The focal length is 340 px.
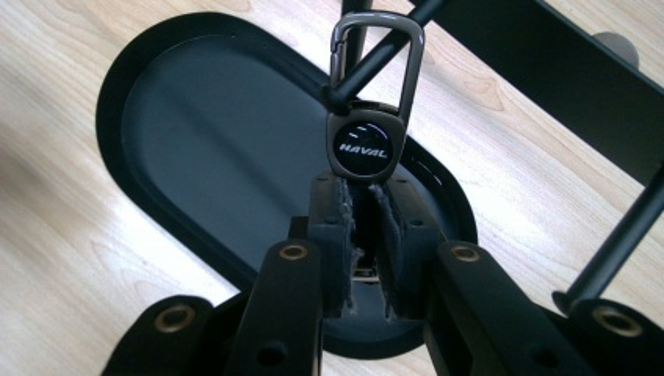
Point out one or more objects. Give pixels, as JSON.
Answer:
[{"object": "key fob", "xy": [364, 148]}]

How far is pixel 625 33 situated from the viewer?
11.15 inches

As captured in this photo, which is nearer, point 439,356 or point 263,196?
point 439,356

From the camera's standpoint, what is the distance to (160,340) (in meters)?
0.053

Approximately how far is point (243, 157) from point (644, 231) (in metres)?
0.237

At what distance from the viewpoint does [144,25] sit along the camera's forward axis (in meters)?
0.274

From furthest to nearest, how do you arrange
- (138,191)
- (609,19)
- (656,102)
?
(609,19), (138,191), (656,102)

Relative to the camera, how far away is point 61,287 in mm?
255

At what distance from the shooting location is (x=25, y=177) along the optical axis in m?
0.262

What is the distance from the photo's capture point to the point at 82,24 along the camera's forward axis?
0.897 ft

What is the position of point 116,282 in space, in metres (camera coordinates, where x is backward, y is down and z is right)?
(-0.256, 0.072, -0.163)

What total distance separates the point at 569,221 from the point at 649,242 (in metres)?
0.065

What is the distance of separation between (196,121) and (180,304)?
0.230 metres

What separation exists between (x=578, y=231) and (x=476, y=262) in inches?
10.15

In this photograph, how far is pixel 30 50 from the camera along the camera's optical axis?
0.888 ft

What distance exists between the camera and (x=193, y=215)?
260 millimetres

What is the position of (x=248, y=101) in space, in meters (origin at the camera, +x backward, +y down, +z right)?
(-0.267, -0.068, -0.065)

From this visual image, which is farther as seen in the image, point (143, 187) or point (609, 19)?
point (609, 19)
